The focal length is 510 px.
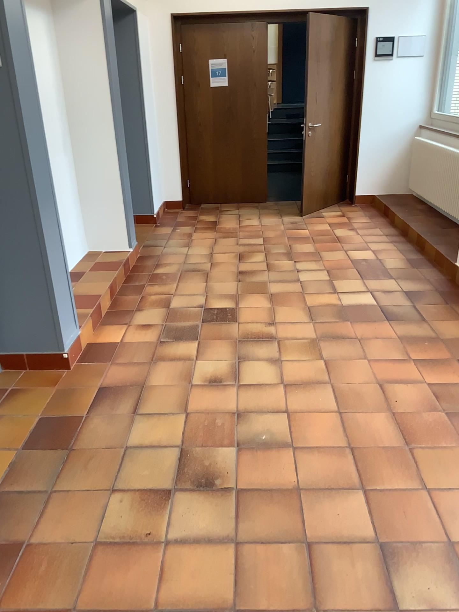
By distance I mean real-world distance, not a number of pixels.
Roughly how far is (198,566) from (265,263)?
3078mm

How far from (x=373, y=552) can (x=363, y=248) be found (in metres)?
3.42

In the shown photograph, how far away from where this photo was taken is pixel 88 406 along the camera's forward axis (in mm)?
2576

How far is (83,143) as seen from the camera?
4277 mm

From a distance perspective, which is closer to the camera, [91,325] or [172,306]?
[91,325]

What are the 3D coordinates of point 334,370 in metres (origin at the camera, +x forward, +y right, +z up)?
(2.83, 0.59, -0.40)

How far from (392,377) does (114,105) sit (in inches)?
122

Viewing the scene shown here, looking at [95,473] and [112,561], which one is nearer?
[112,561]

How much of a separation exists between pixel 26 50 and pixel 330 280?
2635mm

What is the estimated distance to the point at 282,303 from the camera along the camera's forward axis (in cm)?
368

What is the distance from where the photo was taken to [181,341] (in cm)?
319

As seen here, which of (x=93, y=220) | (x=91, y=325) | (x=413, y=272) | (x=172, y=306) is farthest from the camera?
(x=93, y=220)

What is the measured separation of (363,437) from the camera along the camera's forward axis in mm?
2291

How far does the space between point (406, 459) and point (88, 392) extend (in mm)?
1600

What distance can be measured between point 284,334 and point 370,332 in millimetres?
547

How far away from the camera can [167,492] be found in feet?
6.61

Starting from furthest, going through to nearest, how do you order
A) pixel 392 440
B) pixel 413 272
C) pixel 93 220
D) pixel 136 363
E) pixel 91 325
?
pixel 93 220
pixel 413 272
pixel 91 325
pixel 136 363
pixel 392 440

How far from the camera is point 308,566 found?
5.56 feet

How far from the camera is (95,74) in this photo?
4.05m

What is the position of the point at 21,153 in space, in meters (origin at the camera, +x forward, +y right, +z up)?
(2.51, -1.02, 0.72)

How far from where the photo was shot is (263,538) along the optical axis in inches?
70.9

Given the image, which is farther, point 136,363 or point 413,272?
point 413,272

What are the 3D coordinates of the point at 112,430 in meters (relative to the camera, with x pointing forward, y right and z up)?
(2.39, -0.54, -0.61)
